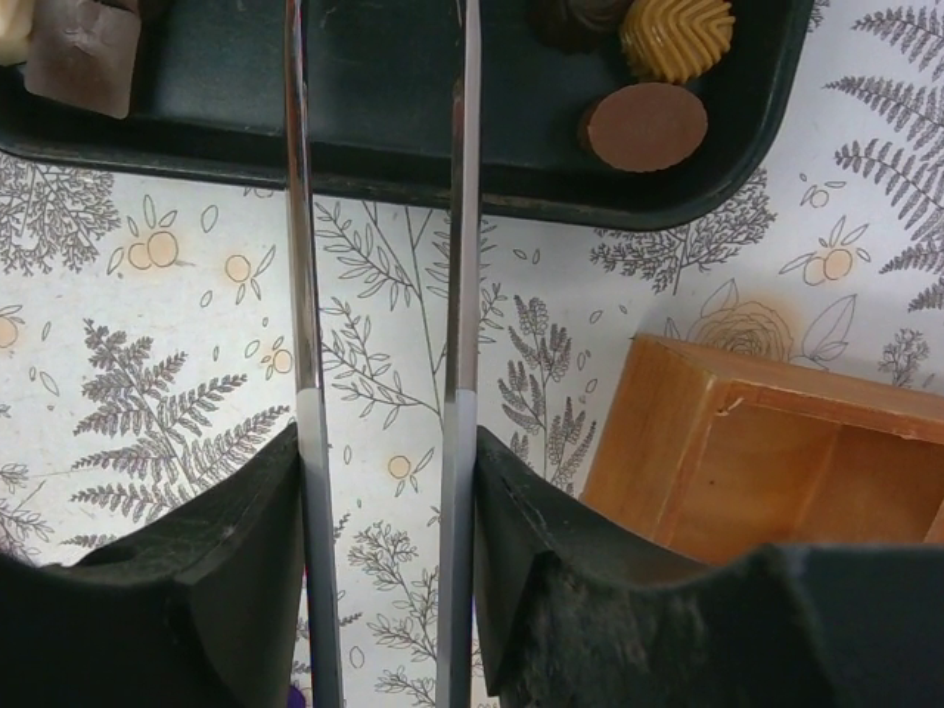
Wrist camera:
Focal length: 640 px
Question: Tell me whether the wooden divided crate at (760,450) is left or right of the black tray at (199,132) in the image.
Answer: Right

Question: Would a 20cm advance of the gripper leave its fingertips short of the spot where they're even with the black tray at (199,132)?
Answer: No

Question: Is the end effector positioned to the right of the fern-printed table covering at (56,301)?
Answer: Yes

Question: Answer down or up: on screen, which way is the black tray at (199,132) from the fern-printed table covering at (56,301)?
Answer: Up

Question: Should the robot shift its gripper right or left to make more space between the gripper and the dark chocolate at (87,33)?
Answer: Right

